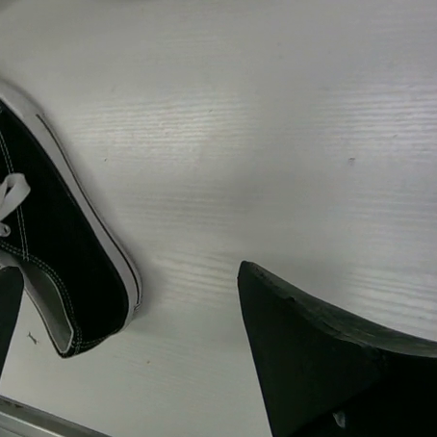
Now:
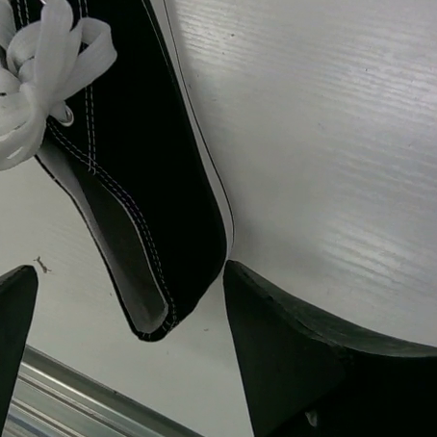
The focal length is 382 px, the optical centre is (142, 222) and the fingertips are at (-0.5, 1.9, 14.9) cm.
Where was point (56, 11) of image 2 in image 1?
out of view
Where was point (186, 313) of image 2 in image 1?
[96, 342]
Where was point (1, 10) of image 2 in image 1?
out of view
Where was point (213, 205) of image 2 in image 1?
[108, 262]
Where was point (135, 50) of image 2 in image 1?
[42, 180]
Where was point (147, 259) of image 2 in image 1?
[63, 306]
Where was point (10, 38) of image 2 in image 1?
out of view
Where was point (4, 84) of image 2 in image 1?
out of view
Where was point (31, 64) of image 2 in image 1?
out of view
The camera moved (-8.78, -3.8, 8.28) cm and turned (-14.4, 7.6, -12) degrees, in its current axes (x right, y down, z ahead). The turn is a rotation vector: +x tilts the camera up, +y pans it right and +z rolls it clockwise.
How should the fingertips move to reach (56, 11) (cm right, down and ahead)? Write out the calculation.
In image 1: out of view, so can't triangulate
Depth ≈ 13.6 cm
Right of the camera = (x - centre x) · depth / focal length = (56 - 142) · 13.6 / 382 = -3.1 cm
Down from the camera = (y - centre y) · depth / focal length = (11 - 222) · 13.6 / 382 = -7.5 cm
From the fingertips = (right, down, depth) - fingertips = (-3.1, -7.5, 13.6) - (-0.5, 1.9, 14.9) = (-2.6, -9.4, -1.3) cm
Between the fingers? no
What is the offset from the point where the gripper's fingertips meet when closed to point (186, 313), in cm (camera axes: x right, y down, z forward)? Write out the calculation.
In image 1: (96, 342)
Lens distortion: small
Without the rotation = (96, 342) rotated by (14.4, -7.6, 12) degrees = (33, 228)
Parallax in x = 33 - 186 = -153 px
Pixels from centre = 33 - 142 = -109 px
Depth = (focal length · move right - pixels from centre · move ahead) / parallax = (382 · (-8.78) - (-109) · 8.28) / (-153) = (-3353.96 - (-902.52)) / (-153) = -2451.44 / (-153) = 16.0 cm
Right of the camera = (x - centre x) · depth / focal length = (186 - 142) · 16.0 / 382 = 1.8 cm
Down from the camera = (y - centre y) · depth / focal length = (313 - 222) · 16.0 / 382 = 3.8 cm
From the fingertips = (right, down, depth) - fingertips = (1.8, 3.8, 16.0) - (-0.5, 1.9, 14.9) = (2.3, 1.9, 1.1) cm
Between the fingers? no
